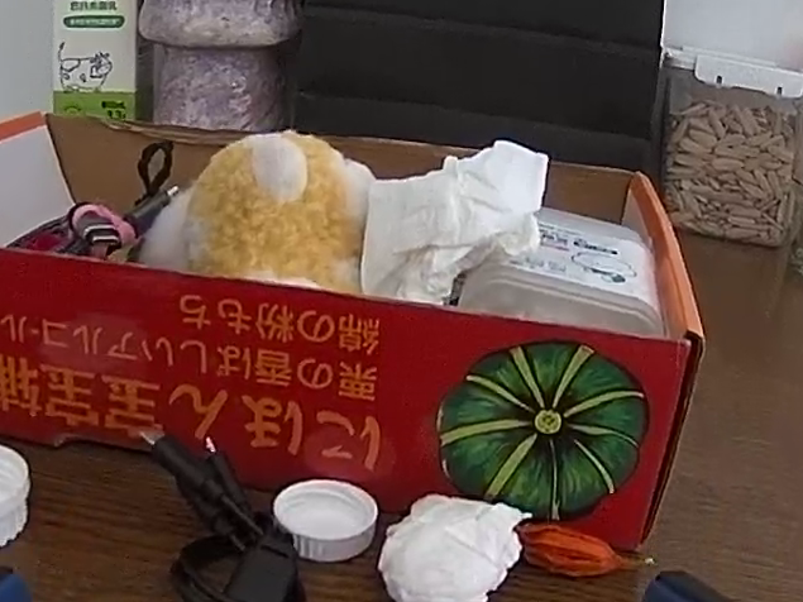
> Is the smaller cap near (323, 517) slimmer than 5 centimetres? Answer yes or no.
Yes.
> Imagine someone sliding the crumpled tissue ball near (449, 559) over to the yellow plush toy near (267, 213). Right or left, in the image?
left
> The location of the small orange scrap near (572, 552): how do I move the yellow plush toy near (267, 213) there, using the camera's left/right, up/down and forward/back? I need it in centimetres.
right: 8.9; down: 10.1; back: 3.7
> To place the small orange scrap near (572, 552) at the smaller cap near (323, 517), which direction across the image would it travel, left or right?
left
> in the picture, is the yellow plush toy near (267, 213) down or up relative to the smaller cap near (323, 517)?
up
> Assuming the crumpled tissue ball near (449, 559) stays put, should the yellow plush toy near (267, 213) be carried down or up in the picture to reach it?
down
